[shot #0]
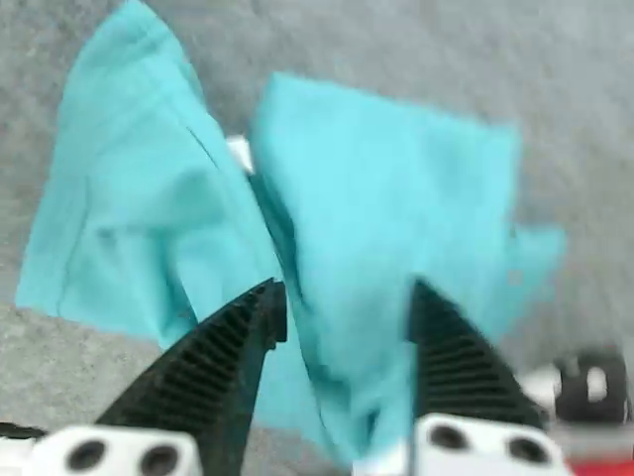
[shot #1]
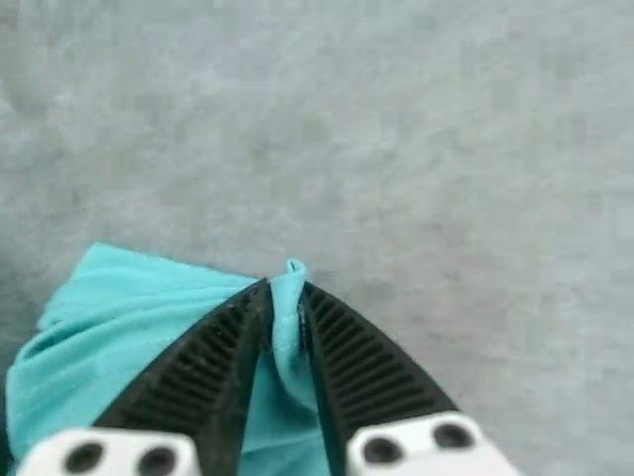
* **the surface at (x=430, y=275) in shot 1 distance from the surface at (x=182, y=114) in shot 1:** 107 millimetres.
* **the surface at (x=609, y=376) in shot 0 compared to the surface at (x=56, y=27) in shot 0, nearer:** The surface at (x=56, y=27) in shot 0.
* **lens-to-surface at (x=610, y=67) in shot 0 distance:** 183 millimetres.
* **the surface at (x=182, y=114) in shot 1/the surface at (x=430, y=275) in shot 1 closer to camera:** The surface at (x=182, y=114) in shot 1.
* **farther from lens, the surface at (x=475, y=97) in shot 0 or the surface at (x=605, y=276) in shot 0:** The surface at (x=605, y=276) in shot 0.
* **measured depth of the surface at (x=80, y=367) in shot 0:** 232 millimetres.
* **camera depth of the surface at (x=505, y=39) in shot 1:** 152 millimetres.
